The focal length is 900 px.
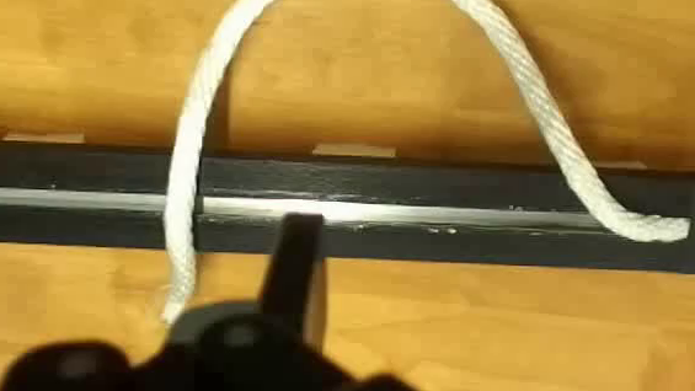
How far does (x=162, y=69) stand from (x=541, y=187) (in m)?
0.25

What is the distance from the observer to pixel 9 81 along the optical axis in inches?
23.81

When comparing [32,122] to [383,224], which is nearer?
[383,224]

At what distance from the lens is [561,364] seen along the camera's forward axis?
677 millimetres

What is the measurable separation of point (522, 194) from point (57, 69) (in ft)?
1.02

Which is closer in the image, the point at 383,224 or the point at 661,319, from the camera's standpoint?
the point at 383,224

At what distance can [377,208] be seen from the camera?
0.57 m

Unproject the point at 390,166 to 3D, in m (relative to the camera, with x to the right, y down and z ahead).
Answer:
(0.027, -0.018, 0.551)

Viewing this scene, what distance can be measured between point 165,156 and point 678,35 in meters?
0.33

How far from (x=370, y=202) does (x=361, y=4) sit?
12.4cm

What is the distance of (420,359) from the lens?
0.69 meters

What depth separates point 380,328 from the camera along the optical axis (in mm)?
675

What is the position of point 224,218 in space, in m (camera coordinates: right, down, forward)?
(-0.077, 0.014, 0.577)

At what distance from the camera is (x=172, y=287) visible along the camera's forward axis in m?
0.60

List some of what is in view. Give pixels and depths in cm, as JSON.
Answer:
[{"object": "board", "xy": [389, 181], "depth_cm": 55.4}]

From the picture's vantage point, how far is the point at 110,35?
58.3 cm

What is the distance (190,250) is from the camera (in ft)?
1.89

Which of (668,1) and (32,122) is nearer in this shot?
(668,1)
